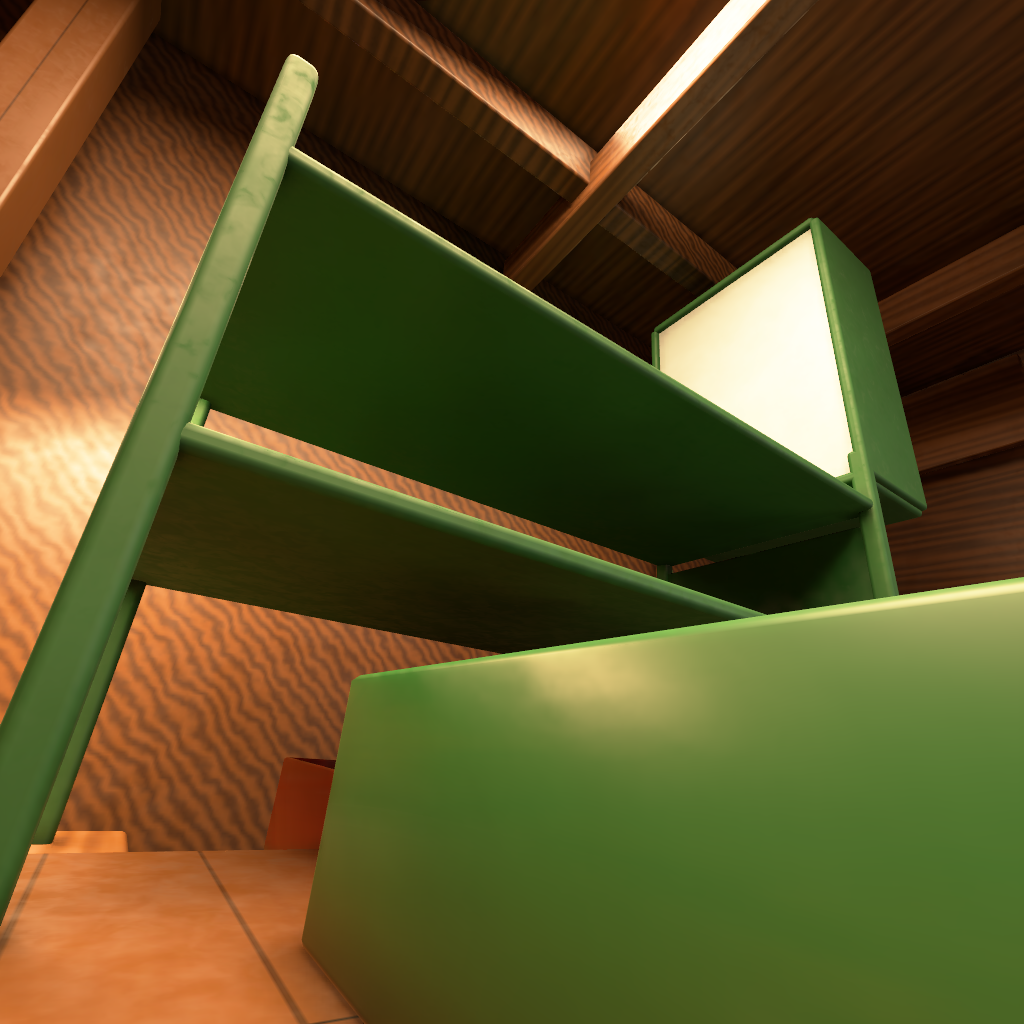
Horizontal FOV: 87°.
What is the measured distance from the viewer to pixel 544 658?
24.0cm

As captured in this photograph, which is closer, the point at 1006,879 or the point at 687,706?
the point at 1006,879

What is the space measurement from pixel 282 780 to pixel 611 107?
2168 mm

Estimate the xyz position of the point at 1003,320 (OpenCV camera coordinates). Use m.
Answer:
(2.291, -0.893, 2.528)

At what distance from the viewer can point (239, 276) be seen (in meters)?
0.544

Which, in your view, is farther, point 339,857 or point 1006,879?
point 339,857

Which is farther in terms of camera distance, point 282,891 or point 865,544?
point 865,544

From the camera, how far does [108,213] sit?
151.2 cm

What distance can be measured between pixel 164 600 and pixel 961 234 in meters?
3.061

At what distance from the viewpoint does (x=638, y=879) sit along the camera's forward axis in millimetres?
169

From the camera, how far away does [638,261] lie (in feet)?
7.869

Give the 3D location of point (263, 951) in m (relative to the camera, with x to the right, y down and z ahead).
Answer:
(-0.164, 0.290, 0.358)

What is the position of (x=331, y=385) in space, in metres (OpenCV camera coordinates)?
(-0.339, -0.237, 1.018)

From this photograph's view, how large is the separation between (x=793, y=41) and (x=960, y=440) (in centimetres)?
200.1

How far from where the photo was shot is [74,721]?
0.383 m

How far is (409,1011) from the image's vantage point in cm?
24.6

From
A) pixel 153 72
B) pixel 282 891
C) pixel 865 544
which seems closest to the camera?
pixel 282 891

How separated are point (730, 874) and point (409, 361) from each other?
896mm

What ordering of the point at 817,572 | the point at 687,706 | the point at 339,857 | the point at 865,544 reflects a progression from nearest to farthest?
the point at 687,706 < the point at 339,857 < the point at 865,544 < the point at 817,572

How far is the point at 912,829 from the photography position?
11.7cm

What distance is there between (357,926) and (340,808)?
3.25 inches

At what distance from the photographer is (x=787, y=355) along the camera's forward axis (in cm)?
164.5

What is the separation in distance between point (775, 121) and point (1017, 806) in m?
2.351
